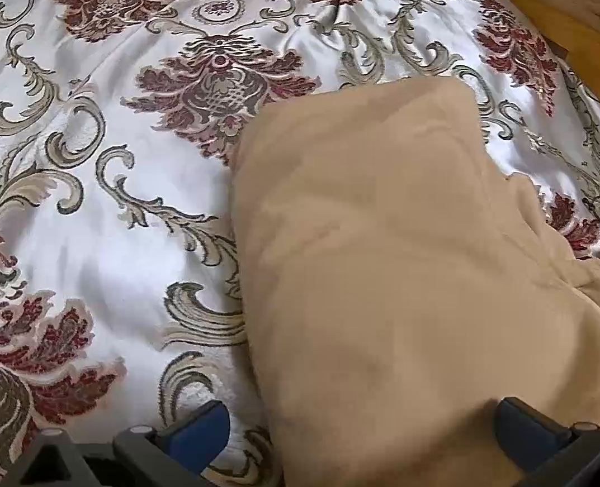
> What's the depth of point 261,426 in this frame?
17.0 cm
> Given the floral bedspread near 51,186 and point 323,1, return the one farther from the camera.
Point 323,1
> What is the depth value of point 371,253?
16.9 cm
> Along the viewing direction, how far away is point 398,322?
14.8 cm
